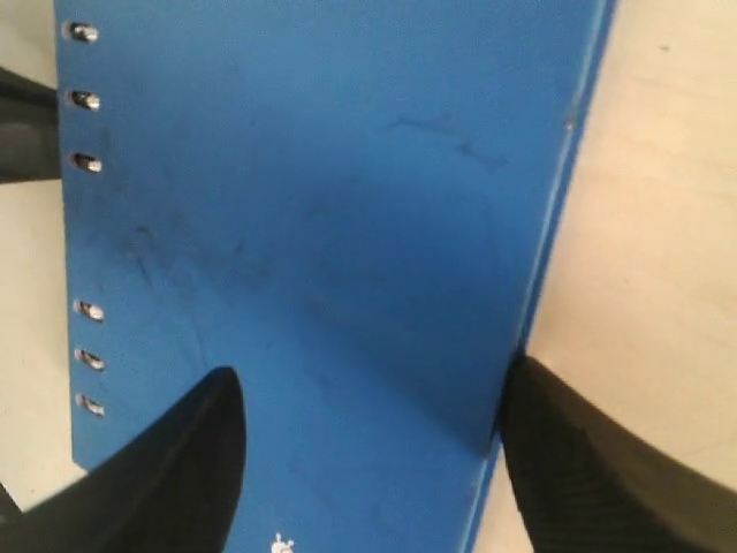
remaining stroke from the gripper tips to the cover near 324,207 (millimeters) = 18
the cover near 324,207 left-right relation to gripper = left
